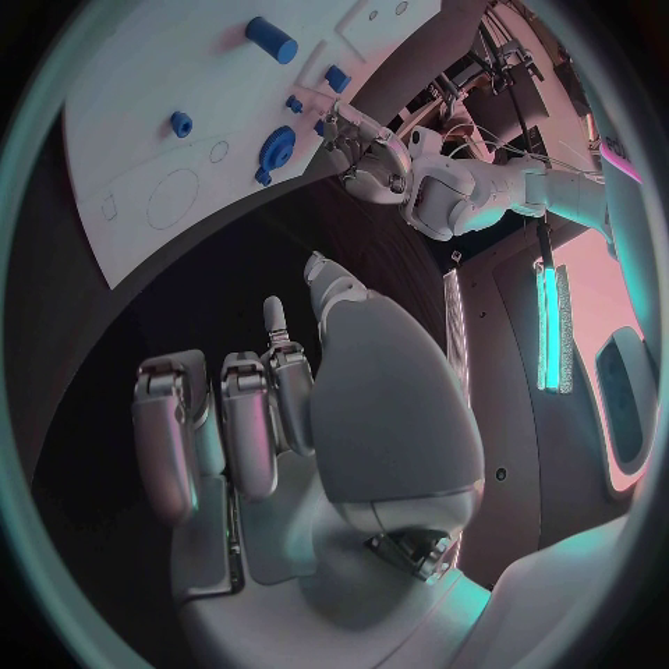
Q1. Need the closer of point <232, 160> and point <283, 156> to the camera.
A1. point <232, 160>

Q2. Need the closer of point <271, 141> and point <315, 137> to the camera.
A2. point <271, 141>

Q3. Need the closer of point <262, 156> and point <226, 158> to the camera.
A3. point <226, 158>

Q4. How far away does point <241, 144> sit from the point where this was shot?
A4. roughly 16.1cm

